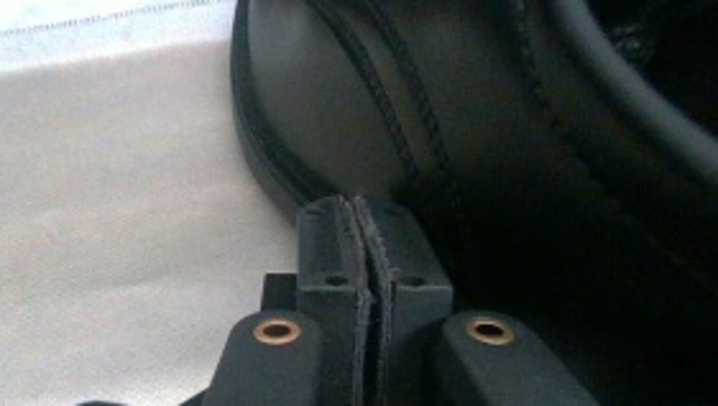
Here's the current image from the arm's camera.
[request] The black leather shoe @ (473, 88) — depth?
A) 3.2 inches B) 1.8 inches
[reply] A)
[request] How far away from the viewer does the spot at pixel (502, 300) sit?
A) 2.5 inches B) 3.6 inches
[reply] B)
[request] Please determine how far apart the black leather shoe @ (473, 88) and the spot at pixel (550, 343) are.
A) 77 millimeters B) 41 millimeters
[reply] B)
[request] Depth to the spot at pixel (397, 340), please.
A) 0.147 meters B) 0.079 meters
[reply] B)
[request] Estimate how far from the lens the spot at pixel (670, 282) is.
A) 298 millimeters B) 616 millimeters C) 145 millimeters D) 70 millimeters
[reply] D)
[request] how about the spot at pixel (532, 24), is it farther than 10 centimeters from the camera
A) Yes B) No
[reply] B)
